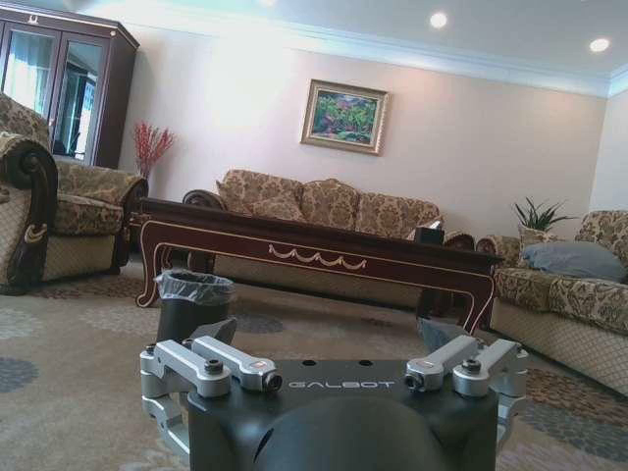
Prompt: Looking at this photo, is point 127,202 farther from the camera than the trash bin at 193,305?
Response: yep

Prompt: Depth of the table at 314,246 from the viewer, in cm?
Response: 178.1 centimetres

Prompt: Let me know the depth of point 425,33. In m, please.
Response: 3.628 metres

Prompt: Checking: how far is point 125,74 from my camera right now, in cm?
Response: 369.2 centimetres

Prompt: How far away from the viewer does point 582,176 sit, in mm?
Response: 3831 millimetres

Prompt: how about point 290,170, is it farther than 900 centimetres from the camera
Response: nope

